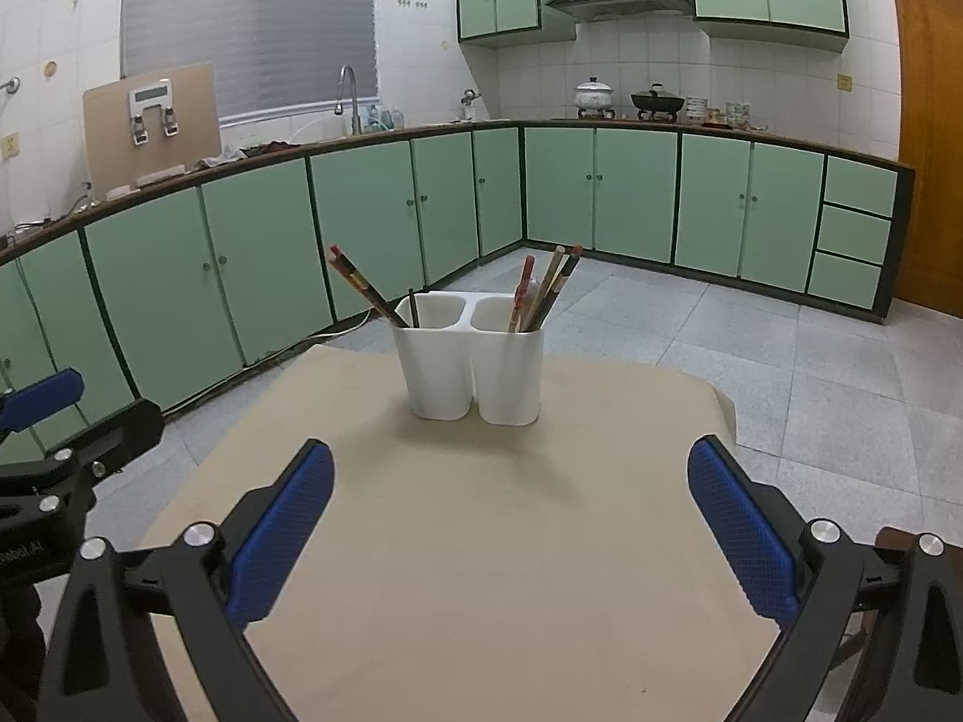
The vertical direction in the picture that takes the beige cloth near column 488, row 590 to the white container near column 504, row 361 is up.
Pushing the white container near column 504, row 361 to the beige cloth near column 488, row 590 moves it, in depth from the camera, closer
